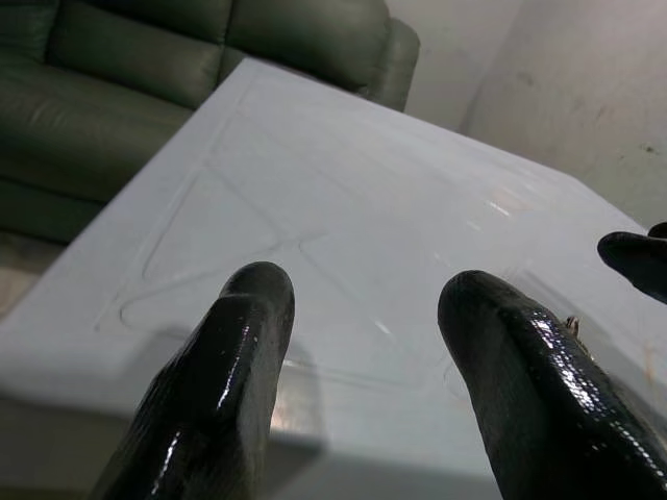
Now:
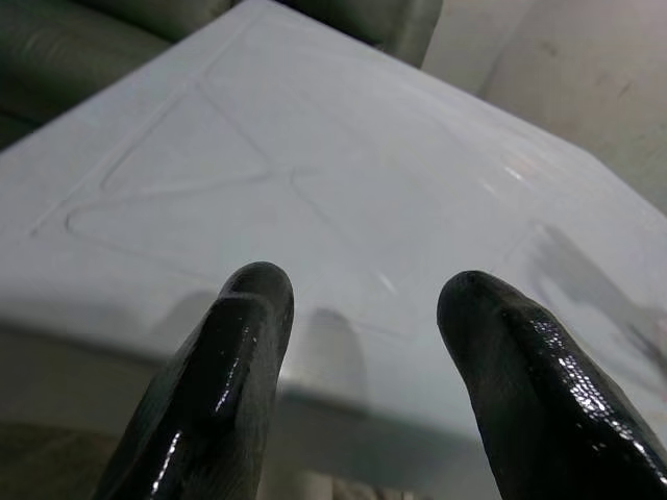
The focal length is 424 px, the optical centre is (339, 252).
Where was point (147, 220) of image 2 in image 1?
[184, 303]
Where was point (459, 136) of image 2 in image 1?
[446, 179]
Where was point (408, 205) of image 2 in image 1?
[404, 258]
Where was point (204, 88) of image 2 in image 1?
[214, 165]
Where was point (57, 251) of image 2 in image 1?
[118, 342]
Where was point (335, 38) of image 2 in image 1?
[323, 92]
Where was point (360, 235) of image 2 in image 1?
[364, 294]
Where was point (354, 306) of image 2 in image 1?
[366, 363]
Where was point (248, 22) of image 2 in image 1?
[243, 89]
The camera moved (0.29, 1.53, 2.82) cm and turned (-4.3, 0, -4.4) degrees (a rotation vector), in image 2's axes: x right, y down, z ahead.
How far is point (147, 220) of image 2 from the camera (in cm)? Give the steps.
Same point in image 1: (184, 303)
Lens distortion: small
Without the rotation = (184, 303) rotated by (4.3, 0, 4.4) degrees = (183, 259)
Shift in y = 259 − 220 = 39 px
Pixels from centre = 259 − 252 = 7 px
Depth = (focal length × move down − pixels from centre × move ahead) / shift = (424 × 1.53 − 7 × 2.82) / 39 = (648.72 − 19.74) / 39 = 628.98 / 39 = 16.1 cm
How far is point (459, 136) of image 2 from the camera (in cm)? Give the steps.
Same point in image 1: (446, 179)
Lens distortion: small
Without the rotation = (446, 179) rotated by (4.3, 0, 4.4) degrees = (454, 154)
Shift in y = 154 − 136 = 18 px
Pixels from centre = 154 − 252 = -98 px
Depth = (focal length × move down − pixels from centre × move ahead) / shift = (424 × 1.53 − (-98) × 2.82) / 18 = (648.72 − (-276.36)) / 18 = 925.08 / 18 = 51.4 cm
